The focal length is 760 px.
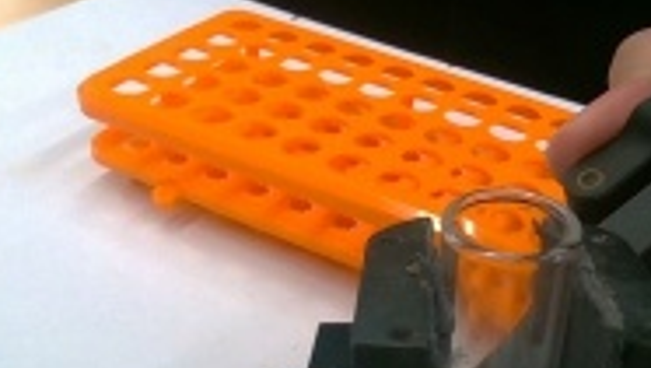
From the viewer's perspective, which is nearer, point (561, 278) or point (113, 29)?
point (561, 278)

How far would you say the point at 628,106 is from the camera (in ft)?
0.472

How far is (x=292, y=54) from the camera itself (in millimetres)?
396

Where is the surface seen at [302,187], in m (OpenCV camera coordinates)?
(-0.008, 0.002, 0.306)

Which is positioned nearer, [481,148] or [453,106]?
[481,148]

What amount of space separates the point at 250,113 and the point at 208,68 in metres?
0.050

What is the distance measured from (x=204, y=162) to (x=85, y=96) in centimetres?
5.8

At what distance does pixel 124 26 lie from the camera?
0.530 metres

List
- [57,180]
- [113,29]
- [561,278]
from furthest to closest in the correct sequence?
[113,29]
[57,180]
[561,278]

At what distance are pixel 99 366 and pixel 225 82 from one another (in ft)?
0.475

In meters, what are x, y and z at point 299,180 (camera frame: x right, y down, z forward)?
(-0.009, -0.001, 0.306)

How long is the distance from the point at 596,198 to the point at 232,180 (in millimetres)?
234

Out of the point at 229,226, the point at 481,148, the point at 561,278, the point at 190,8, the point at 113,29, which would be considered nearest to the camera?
the point at 561,278

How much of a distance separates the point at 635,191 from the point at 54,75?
39.8 centimetres

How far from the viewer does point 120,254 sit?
1.100 feet

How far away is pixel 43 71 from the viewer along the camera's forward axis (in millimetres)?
471

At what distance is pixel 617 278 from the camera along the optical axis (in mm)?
86

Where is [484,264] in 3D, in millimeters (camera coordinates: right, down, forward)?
(19, 10, 89)

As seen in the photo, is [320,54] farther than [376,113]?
Yes

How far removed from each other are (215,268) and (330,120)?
81 mm

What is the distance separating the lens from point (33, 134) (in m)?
0.412

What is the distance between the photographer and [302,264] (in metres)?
0.333

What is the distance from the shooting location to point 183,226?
35.2 centimetres
